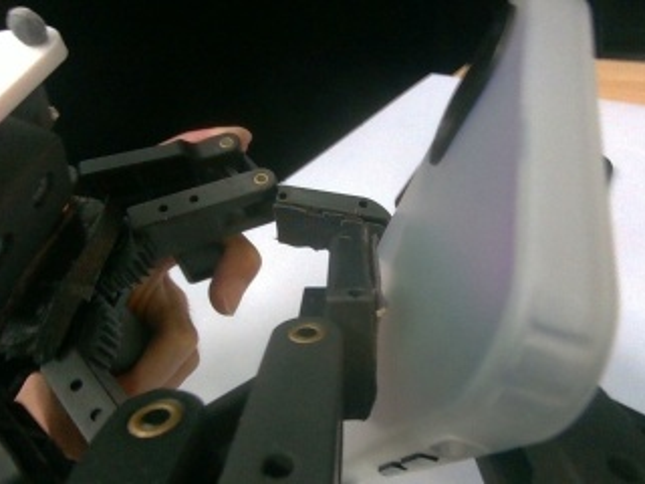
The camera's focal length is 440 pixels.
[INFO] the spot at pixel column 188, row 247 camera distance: 153 mm
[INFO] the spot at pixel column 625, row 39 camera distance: 1259 mm
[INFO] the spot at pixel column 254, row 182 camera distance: 150 mm
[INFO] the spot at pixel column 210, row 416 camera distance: 62 mm
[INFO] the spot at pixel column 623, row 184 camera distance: 309 mm
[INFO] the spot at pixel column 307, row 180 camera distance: 517 mm
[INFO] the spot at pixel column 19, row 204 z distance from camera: 122 mm
